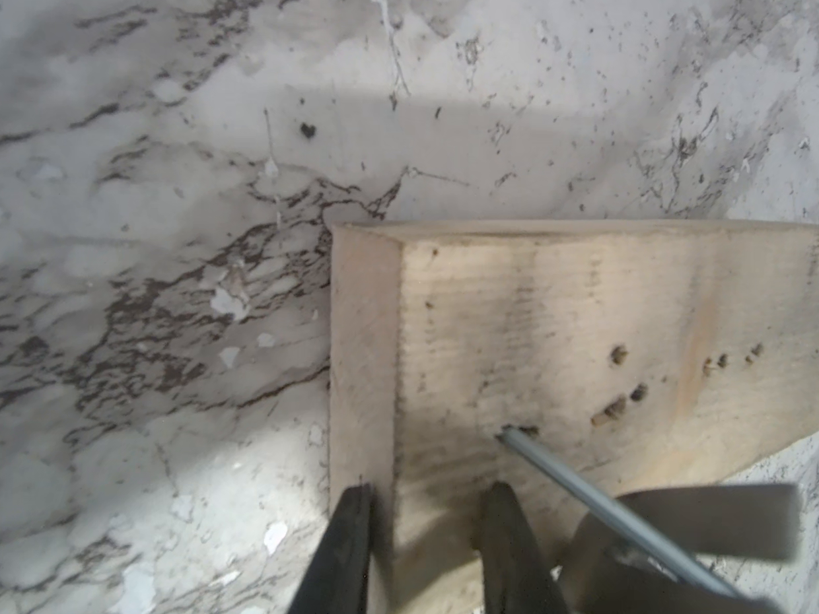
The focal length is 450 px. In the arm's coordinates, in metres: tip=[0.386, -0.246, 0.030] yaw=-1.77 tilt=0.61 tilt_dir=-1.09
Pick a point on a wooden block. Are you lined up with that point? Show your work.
Wooden block: pixel (649, 341)
Where the gripper would land if lowered straight down: (411, 505)
Gap right in the picture ≈ 0.059 m
Gap up in the picture ≈ 0.028 m
Picture right, in the arm's axes = (cos(yaw), sin(yaw)) = (cos(-1.77), sin(-1.77)) = (-0.198, -0.980)
Picture up, in the arm's axes = (-sin(yaw), cos(yaw)) = (0.980, -0.198)
Move = gap right * picture right + gap up * picture up = 0.059 * (-0.198, -0.980) + 0.028 * (0.980, -0.198) = (0.016, -0.063) m
New position = tip + move = (0.386, -0.246) + (0.016, -0.063) = (0.402, -0.309) m
Distance to move = sqrt(0.016^2 + (-0.063)^2) = 0.065 m
Lined up (within 0.02 m)? 0.065 >= 0.02, so no
